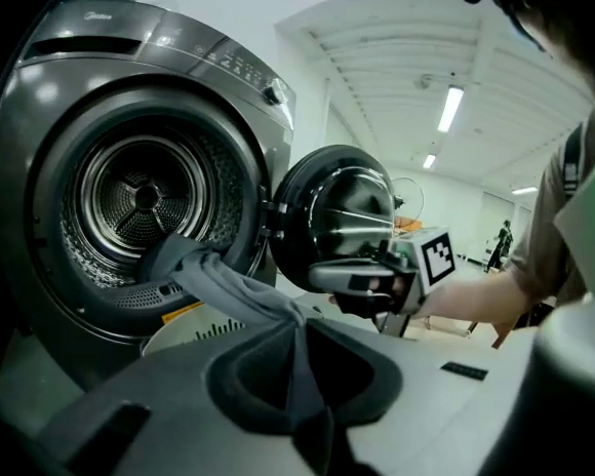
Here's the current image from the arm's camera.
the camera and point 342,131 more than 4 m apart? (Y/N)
N.

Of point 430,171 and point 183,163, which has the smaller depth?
Point 183,163.

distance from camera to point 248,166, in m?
0.315 m.

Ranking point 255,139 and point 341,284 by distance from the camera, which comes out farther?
Point 255,139.

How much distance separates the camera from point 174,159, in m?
0.503 m.

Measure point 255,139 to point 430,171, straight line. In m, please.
5.736 m.

